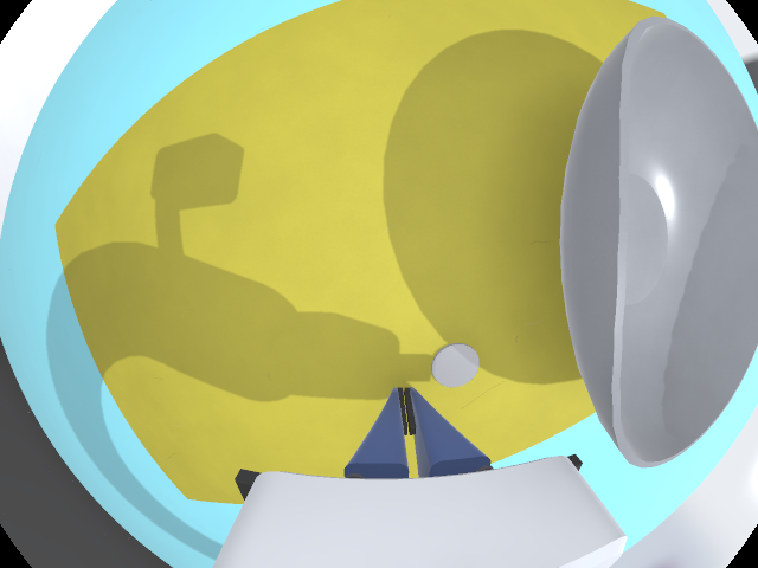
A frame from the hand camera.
**Question:** If the gripper were to line up with the bowl at x=661, y=240, would it shift left or right?
**Answer:** Right.

**Question:** Alignment to the coin at x=455, y=365, two components please: lateral and vertical. Answer in metres.
**Answer:** Right 0.024 m, up 0.015 m.

**Question:** Work out how far the gripper fingertips are from the point at x=188, y=449. Answer in metres.
**Answer:** 0.172 m.

**Question:** Along the approach direction, how far must the gripper still advance to reach the point at x=235, y=468? Answer in metres.
**Answer:** 0.006 m.

**Question:** How far left/right must the TCP travel to sit in line with the point at x=214, y=521? Answer in metres.
**Answer:** Left 0.178 m.

**Question:** What would it take, sideways and vertically, for the arm to point at the point at x=235, y=468? Answer in metres.
**Answer:** Left 0.114 m, down 0.080 m.

**Question:** How far to go forward till I'm level with the point at x=214, y=521? Answer in metres.
**Answer:** 0.012 m.

